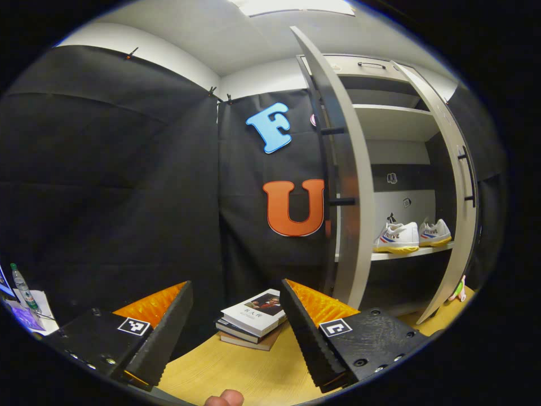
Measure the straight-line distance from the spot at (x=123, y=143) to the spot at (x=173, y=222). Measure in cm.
43 cm
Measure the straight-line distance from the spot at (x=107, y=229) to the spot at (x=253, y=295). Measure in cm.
82 cm
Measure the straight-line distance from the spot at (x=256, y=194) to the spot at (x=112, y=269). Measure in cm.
76 cm
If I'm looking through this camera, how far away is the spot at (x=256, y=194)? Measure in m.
0.90 m
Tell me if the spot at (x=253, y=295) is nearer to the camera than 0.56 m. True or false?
false
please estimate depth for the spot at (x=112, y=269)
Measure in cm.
41 cm
